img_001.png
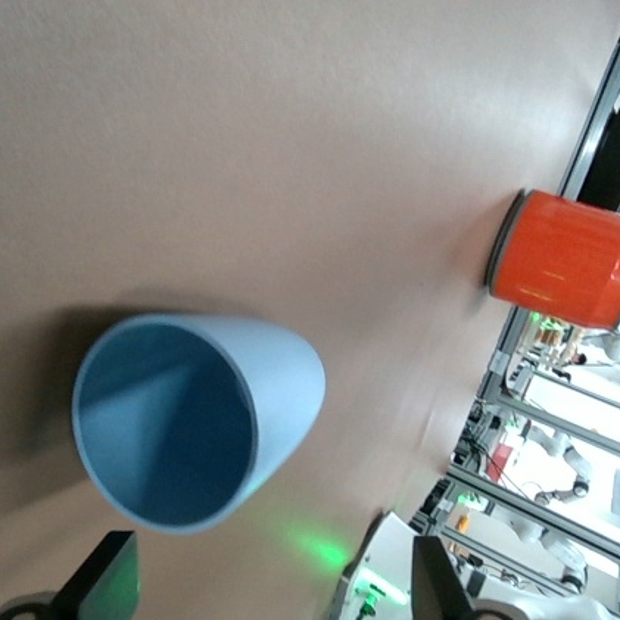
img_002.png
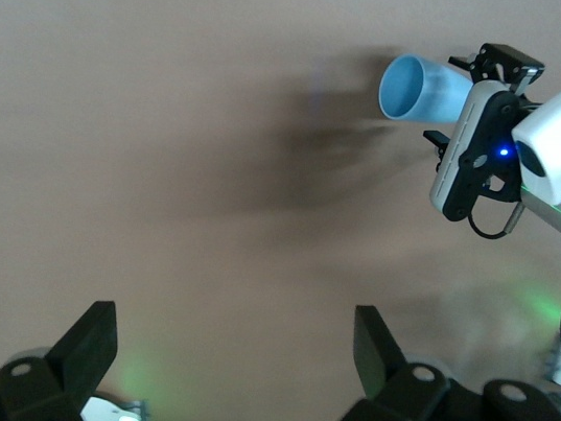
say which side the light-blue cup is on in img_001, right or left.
left
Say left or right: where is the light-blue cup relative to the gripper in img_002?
right
